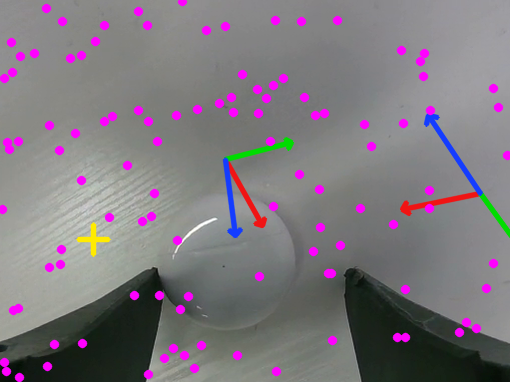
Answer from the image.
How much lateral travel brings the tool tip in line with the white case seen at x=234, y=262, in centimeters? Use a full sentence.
The left/right gap between the gripper fingers and the white case seen at x=234, y=262 measures 0.7 centimetres to the left.
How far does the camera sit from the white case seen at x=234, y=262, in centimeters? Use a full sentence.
Looking through the camera, the white case seen at x=234, y=262 is about 14.1 centimetres away.
